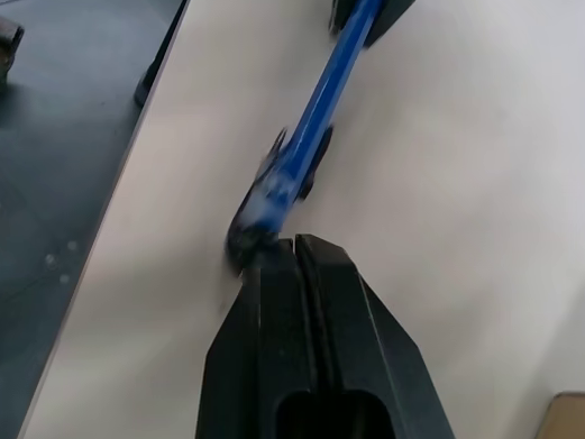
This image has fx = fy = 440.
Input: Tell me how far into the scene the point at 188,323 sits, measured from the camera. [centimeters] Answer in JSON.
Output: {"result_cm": 9.8}
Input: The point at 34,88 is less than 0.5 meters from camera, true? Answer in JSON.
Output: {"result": false}
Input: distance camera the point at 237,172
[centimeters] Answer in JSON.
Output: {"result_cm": 11.4}
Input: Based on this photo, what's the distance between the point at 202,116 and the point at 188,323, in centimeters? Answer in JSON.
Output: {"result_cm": 5.2}
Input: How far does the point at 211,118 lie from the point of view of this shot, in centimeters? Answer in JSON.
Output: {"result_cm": 11.4}
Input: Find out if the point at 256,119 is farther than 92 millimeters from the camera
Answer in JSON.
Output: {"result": true}
